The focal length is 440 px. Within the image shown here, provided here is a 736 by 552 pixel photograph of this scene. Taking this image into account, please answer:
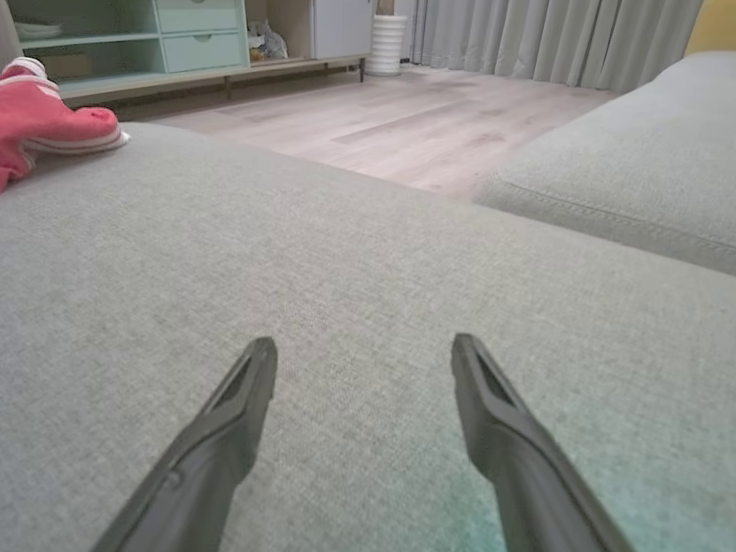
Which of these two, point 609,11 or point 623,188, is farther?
point 609,11

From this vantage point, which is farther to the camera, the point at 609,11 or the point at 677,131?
the point at 609,11

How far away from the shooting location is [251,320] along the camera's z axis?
15.2 cm

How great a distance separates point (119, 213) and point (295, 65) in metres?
2.457

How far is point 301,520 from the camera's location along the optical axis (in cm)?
9.2

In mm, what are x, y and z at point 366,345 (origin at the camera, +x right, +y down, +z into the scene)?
(-1, 23, 143)

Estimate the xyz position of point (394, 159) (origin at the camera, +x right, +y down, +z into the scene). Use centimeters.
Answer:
(9.2, -41.0, 158.6)

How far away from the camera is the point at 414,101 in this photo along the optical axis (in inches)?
96.96

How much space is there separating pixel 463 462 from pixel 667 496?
1.90 inches

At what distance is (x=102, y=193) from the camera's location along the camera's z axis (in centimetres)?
25.6

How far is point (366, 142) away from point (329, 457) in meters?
1.740

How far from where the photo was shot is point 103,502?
0.310 feet

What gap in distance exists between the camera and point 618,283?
0.193m

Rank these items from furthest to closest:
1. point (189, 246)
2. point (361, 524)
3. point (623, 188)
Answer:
1. point (623, 188)
2. point (189, 246)
3. point (361, 524)

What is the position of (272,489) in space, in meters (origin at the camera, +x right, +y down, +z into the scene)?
(-0.023, 0.050, 0.098)

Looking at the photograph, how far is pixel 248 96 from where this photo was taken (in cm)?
244.6

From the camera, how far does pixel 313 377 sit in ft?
0.423

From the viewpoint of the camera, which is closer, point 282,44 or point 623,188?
point 623,188

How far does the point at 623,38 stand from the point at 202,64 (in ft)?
8.423

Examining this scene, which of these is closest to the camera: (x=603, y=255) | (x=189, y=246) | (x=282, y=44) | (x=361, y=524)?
(x=361, y=524)

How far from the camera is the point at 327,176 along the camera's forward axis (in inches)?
12.16

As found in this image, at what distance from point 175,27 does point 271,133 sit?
0.612 m

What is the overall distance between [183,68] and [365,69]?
1.495 m
